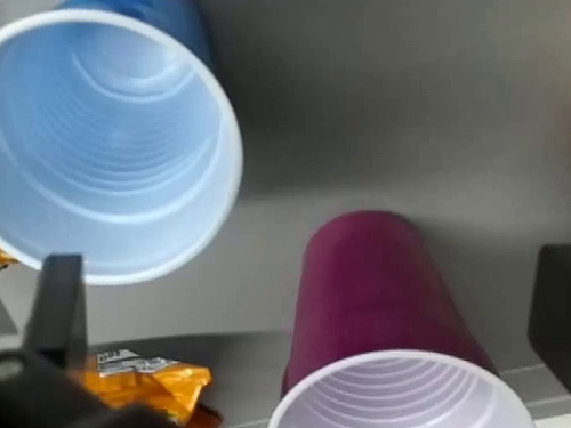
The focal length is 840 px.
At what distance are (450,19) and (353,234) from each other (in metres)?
0.09

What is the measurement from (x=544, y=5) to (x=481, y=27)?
0.02m

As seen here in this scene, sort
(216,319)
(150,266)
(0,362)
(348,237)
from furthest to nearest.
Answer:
(216,319)
(348,237)
(150,266)
(0,362)

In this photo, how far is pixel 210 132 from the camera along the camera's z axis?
0.28 meters

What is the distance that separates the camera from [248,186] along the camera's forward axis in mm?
378

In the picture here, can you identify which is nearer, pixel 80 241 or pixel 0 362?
pixel 0 362

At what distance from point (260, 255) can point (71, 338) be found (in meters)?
0.27

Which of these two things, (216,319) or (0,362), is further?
(216,319)

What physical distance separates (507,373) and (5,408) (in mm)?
359

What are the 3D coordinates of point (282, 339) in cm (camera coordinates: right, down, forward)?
(-0.2, 6.2, 41.9)

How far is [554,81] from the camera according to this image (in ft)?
1.17

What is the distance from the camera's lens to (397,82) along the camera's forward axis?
1.165 feet

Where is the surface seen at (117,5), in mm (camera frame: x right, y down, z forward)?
(-52, -64, 252)

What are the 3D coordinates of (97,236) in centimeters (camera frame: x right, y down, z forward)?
(-6.4, 0.8, 28.1)

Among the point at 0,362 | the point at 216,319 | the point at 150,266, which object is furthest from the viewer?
the point at 216,319

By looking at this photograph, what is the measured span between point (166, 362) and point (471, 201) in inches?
6.44

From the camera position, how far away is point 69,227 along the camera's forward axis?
0.28m

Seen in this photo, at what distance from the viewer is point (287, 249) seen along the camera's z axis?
394mm

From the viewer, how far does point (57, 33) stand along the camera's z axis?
0.31 m

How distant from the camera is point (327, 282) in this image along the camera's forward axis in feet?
1.07

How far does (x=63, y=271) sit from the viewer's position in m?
0.14

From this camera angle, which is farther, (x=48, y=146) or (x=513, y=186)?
(x=513, y=186)

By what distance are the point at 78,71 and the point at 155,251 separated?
0.11 meters
